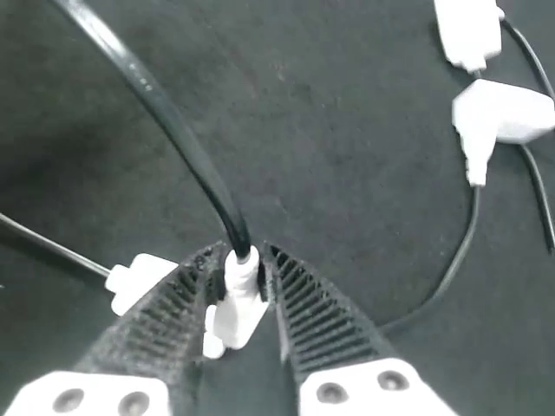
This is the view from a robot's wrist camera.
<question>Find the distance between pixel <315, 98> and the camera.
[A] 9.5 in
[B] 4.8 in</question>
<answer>A</answer>
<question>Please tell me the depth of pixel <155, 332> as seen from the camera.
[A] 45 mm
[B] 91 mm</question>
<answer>B</answer>
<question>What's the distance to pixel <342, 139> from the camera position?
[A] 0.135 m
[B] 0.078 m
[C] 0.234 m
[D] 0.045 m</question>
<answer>C</answer>
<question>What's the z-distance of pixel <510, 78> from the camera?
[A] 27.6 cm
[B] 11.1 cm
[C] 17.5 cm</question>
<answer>A</answer>
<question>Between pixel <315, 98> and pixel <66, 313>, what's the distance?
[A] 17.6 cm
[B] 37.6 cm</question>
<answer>A</answer>
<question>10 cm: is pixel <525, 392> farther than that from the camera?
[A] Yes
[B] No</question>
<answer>A</answer>
